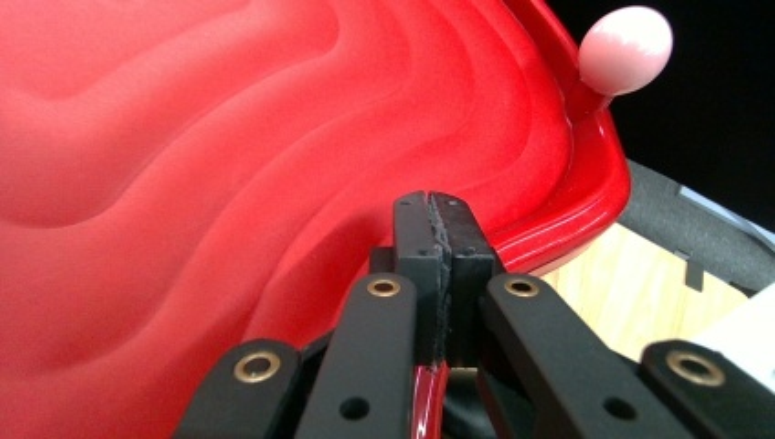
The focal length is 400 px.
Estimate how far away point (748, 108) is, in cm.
106.7
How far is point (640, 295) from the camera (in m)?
0.498
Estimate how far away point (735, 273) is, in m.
1.341
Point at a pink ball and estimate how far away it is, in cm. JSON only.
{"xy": [626, 48], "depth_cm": 13.7}
